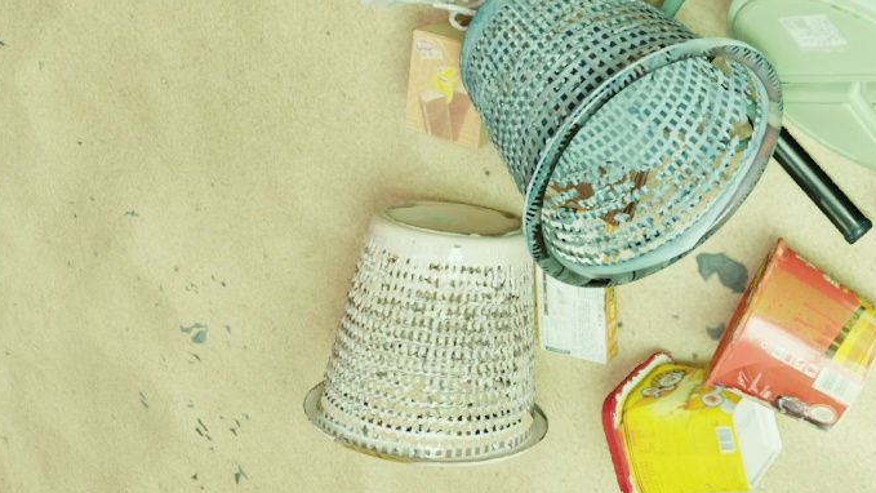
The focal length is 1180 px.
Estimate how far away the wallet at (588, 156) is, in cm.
105.9
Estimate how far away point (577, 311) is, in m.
1.097
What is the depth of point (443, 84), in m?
1.024
